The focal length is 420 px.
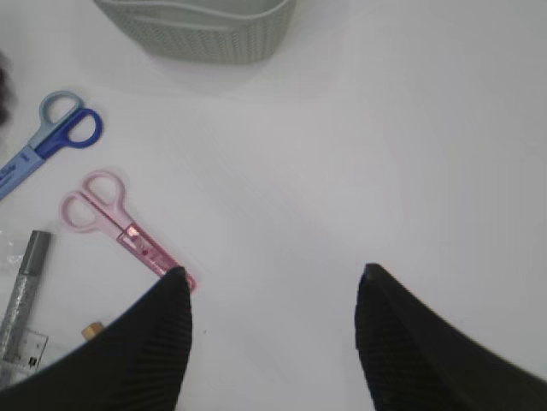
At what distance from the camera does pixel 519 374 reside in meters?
0.070

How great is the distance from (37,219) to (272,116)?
7.96 inches

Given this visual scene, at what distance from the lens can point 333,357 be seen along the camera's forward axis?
0.314 meters

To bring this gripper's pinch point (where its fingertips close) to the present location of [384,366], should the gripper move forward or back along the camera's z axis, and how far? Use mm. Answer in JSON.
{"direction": "back", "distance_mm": 24}

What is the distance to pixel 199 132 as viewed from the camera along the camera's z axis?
34.5cm

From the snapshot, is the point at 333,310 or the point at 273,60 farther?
the point at 273,60

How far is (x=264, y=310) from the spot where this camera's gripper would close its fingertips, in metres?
0.209

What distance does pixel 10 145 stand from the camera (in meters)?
0.340

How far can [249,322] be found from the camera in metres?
0.318

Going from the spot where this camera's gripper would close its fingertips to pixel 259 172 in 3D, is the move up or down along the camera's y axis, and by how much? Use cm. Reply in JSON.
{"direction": "up", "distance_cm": 3.9}

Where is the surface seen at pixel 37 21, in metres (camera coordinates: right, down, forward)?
(-0.204, -0.143, 0.361)

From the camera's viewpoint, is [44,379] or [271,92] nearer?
[44,379]

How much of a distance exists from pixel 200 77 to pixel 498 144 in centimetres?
25.2

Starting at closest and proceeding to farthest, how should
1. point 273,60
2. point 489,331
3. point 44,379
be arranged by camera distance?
point 44,379 < point 489,331 < point 273,60

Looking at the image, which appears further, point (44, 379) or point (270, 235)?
point (270, 235)

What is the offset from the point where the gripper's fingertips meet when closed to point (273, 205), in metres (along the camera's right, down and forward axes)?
(0.000, -0.012, 0.213)

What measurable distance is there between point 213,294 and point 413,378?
0.255 metres

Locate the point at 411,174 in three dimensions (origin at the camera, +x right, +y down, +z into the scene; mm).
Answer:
(110, -12, 340)

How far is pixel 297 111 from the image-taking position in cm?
34.9

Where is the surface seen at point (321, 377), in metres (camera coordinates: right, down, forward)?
(0.034, 0.139, 0.311)

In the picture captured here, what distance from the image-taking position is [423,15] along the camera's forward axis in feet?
1.202

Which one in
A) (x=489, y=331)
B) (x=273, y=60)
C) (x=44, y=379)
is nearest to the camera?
(x=44, y=379)

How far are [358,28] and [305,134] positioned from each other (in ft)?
0.348

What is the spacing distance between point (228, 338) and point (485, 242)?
21.2 centimetres

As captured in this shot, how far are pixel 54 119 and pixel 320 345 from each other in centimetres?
27.7

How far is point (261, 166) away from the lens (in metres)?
0.340

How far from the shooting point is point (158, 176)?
13.29 inches
